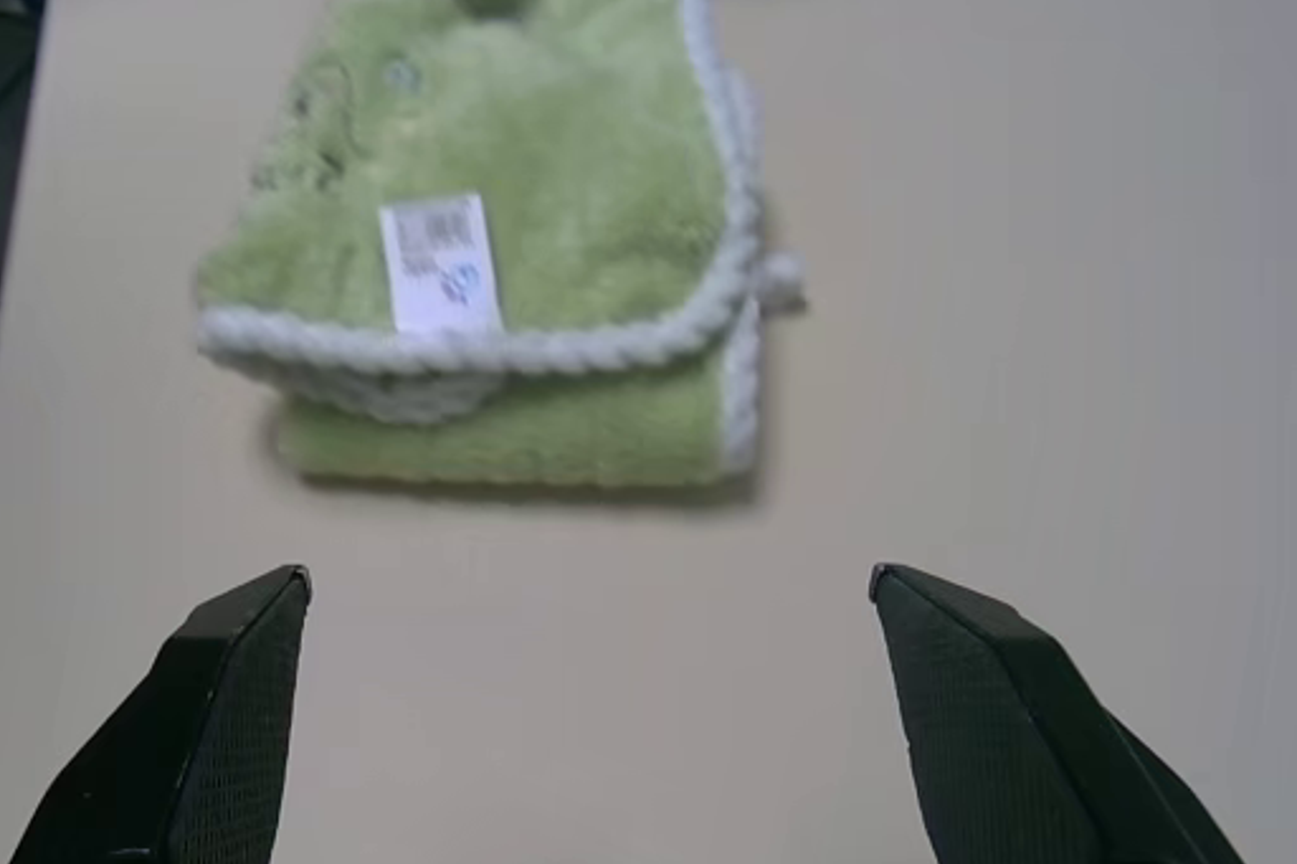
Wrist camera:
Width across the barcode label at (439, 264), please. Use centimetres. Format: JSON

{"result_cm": 2.6}

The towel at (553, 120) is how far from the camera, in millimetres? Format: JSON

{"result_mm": 279}

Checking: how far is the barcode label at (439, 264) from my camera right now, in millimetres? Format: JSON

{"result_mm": 254}

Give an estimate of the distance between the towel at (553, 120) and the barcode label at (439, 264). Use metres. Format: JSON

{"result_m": 0.062}

